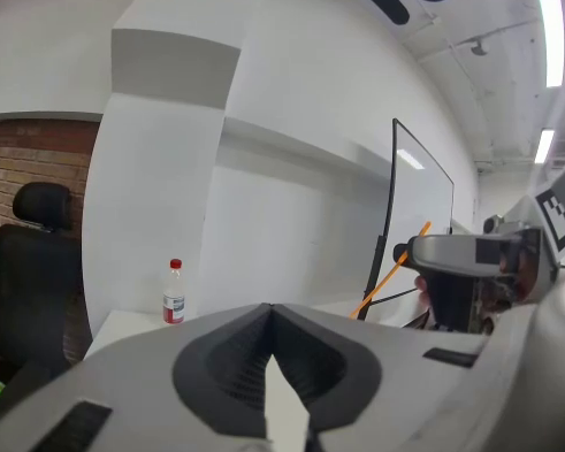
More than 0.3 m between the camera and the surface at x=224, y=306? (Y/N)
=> Y
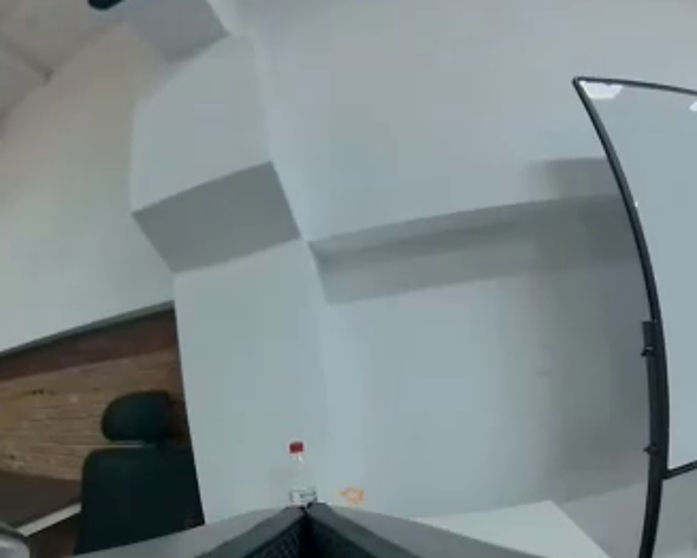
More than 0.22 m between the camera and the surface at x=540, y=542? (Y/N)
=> Y
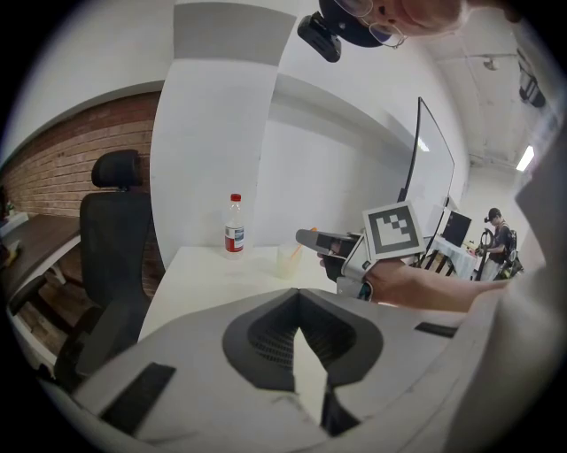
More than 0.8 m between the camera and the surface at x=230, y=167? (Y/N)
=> N
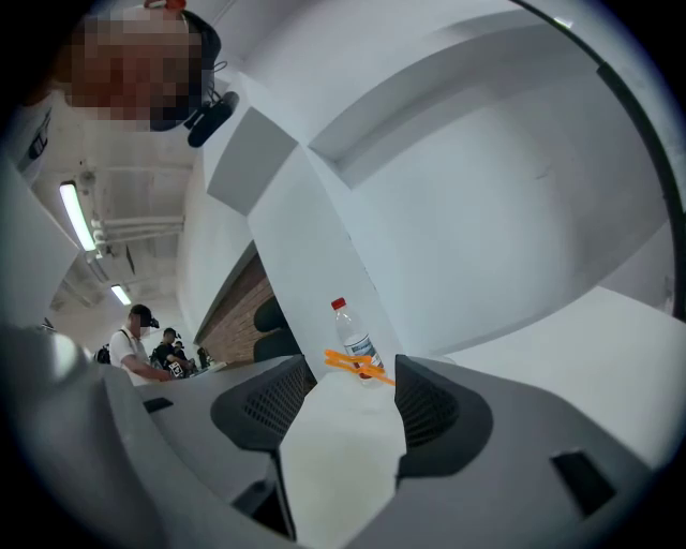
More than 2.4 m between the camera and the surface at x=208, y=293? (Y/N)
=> N
